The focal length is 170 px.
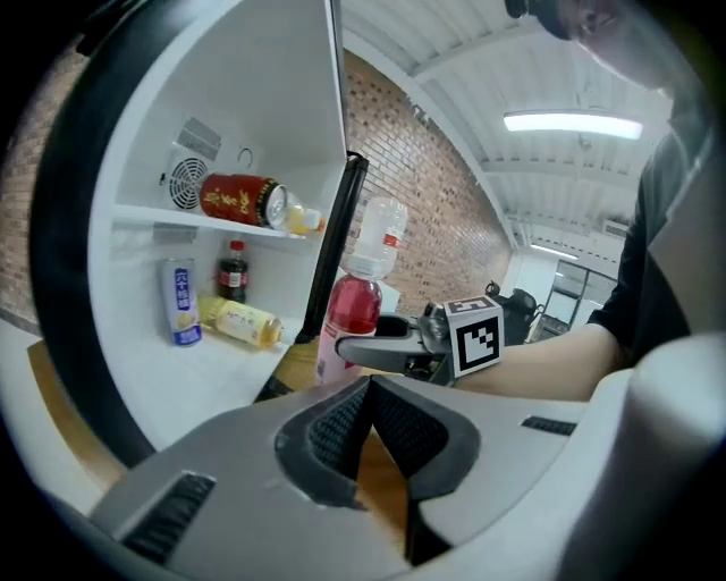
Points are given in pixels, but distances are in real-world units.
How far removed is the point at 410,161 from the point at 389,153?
0.767ft

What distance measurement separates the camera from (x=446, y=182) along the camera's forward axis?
1.585 meters

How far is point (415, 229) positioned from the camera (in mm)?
1568

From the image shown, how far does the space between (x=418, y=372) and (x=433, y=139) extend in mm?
2042

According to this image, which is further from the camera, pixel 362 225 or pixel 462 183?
pixel 462 183

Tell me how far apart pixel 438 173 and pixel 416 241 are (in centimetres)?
77.1

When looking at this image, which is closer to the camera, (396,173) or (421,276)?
(396,173)

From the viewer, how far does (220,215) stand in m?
0.176

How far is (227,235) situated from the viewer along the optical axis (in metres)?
0.311

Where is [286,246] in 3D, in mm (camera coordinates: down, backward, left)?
(-99, -373, 186)

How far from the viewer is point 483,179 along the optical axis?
199.7 cm

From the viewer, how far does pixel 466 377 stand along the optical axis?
16.8 centimetres

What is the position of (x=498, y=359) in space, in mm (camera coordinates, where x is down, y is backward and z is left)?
(81, -159, -152)

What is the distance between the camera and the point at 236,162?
258 millimetres

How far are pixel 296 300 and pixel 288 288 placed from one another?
0.113ft

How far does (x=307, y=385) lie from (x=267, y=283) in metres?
0.258

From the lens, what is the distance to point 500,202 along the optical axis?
269.5 cm

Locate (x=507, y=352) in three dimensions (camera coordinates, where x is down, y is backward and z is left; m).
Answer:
(0.078, -0.167, -0.174)

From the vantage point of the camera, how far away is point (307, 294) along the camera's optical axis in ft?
1.344

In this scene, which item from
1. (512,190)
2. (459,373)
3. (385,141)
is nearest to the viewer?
(459,373)

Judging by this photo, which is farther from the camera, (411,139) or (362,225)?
(411,139)

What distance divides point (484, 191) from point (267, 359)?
3158 millimetres

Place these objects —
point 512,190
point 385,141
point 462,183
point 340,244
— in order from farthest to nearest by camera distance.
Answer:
point 512,190
point 462,183
point 385,141
point 340,244
